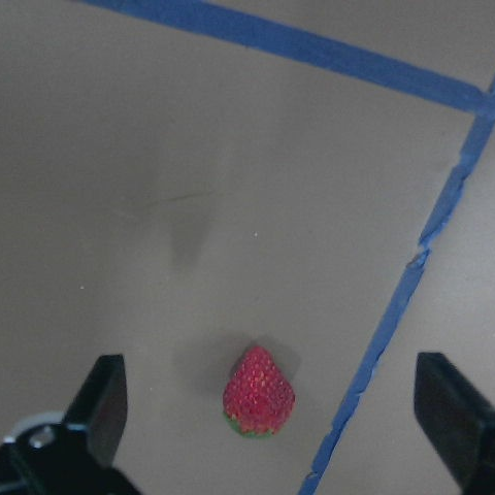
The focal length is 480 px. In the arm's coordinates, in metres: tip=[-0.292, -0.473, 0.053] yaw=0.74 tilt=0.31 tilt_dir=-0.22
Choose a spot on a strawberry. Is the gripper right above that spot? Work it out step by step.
Strawberry: pixel (259, 396)
Where the gripper would land: (241, 285)
Error right in the image ≈ 0.004 m
Error up in the image ≈ -0.047 m
Image right, in the arm's axes = (cos(yaw), sin(yaw)) = (cos(0.74), sin(0.74)) = (0.738, 0.674)
Image up, in the arm's axes = (-sin(yaw), cos(yaw)) = (-0.674, 0.738)
Move = error right × image right + error up × image up = 0.004 × (0.738, 0.674) + (-0.047) × (-0.674, 0.738) = (0.035, -0.032) m
Goal = tip + move = (-0.292, -0.473) + (0.035, -0.032) = (-0.257, -0.505) m
Distance to move = √(0.035² + (-0.032)²) = 0.047 m
Lined up (within 0.02 m)? 0.047 ≥ 0.02, so no
